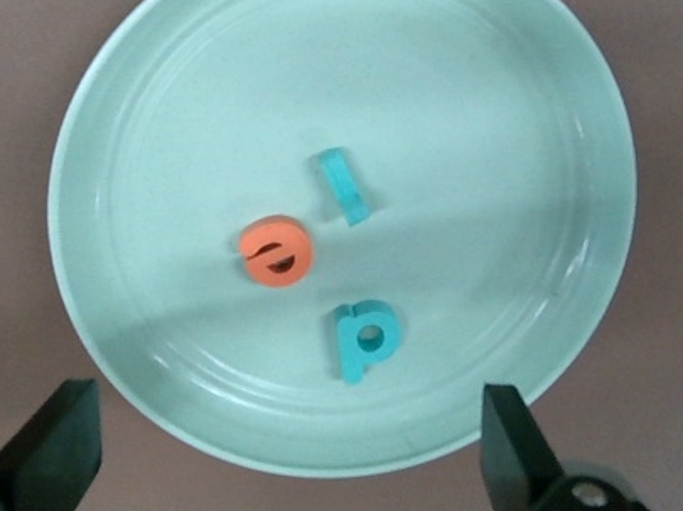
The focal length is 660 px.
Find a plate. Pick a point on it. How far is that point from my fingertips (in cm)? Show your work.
Where the fingertips would meet: at (296, 398), depth ≈ 16.4 cm
Plate: at (390, 44), depth ≈ 22.5 cm
Ahead = object depth - fingertip depth = 22.5 - 16.4 = 6.1 cm
Right of the fingertips ≈ 2.8 cm
Down from the fingertips ≈ -10.0 cm
Distance = √(ahead² + right² + down²) = √(6.1² + 2.8² + (-10.0)²) = 12.0 cm
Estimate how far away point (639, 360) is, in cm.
27.8
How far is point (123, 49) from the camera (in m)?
0.196
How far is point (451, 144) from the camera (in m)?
0.238
